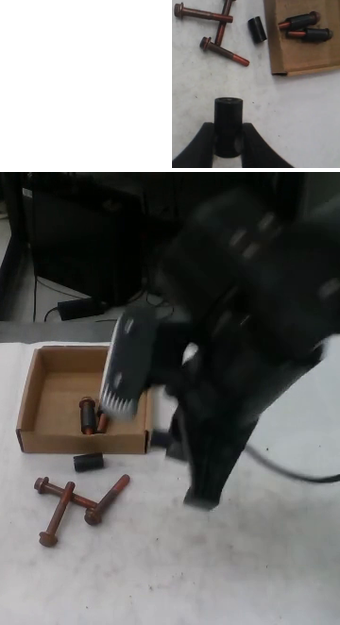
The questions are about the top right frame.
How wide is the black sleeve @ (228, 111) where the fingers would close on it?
16 mm
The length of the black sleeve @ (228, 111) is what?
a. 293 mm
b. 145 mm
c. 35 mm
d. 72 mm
c.
